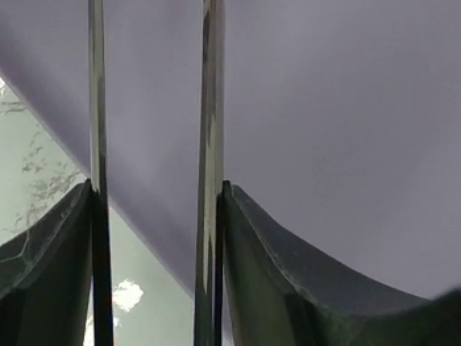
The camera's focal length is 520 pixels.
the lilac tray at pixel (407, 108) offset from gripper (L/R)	4.4 inches to the right
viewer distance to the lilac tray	9.1 inches
